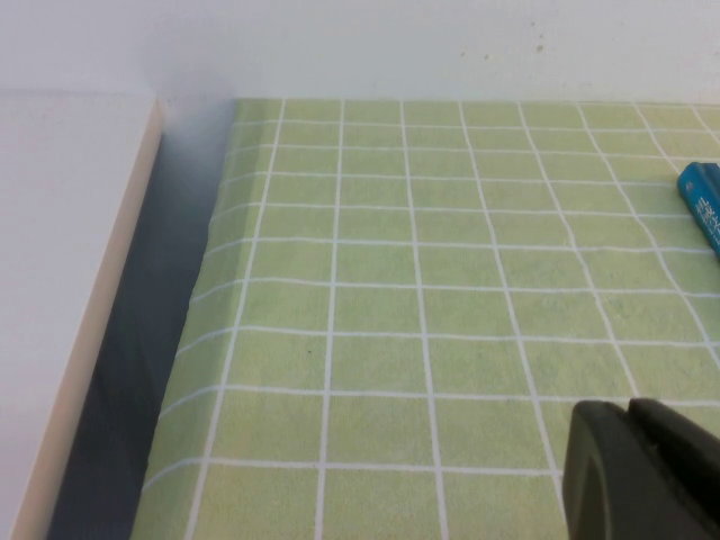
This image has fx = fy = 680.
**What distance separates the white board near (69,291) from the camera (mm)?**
Close to 387 millimeters.

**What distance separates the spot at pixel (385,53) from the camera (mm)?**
Close to 540 millimeters.

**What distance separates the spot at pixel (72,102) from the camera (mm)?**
Close to 571 millimeters.

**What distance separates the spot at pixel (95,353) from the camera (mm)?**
Close to 374 millimeters.

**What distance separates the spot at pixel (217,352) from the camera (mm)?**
Close to 352 millimeters.

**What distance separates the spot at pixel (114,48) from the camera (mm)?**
Close to 540 millimeters.

